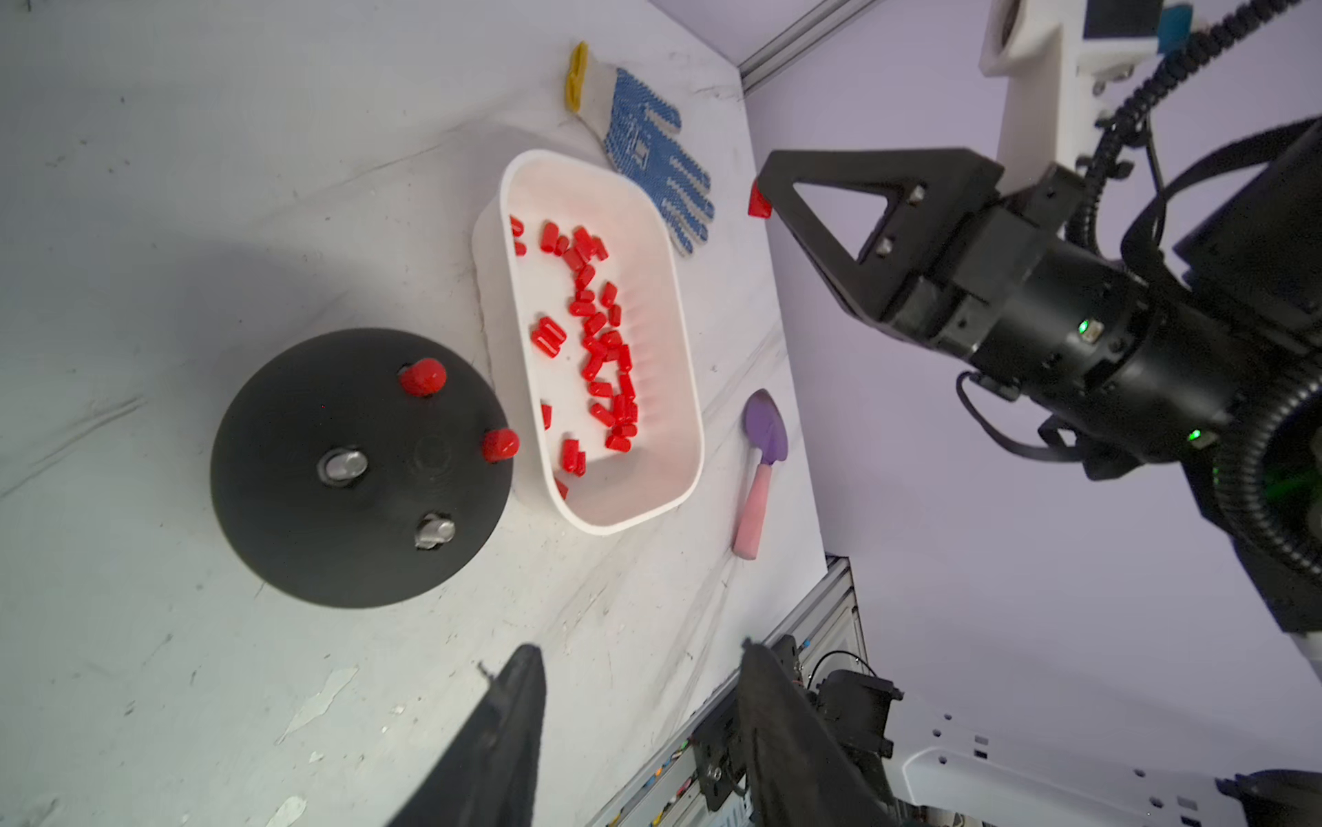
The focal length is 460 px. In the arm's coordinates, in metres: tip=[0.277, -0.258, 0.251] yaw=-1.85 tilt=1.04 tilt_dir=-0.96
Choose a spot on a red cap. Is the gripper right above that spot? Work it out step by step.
Red cap: at (424, 377)
Going straight down, the gripper lands at: (393, 607)
Error right in the image ~ -0.015 m, ignoring height (the point only appears right of the landing spot because of the viewpoint)
Error up in the image ~ 0.080 m
Image right, in the arm's axes = (cos(yaw), sin(yaw)) = (cos(-1.85), sin(-1.85)) = (-0.276, -0.961)
Image up, in the arm's axes = (-sin(yaw), cos(yaw)) = (0.961, -0.276)
Move = error right * image right + error up * image up = -0.015 * (-0.276, -0.961) + 0.080 * (0.961, -0.276) = (0.081, -0.008) m
Target = tip + move = (0.277, -0.258) + (0.081, -0.008) = (0.358, -0.266) m
Length of the move = sqrt(0.081**2 + (-0.008)**2) = 0.081 m
Lined up (within 0.02 m)? 0.081 >= 0.02, so no
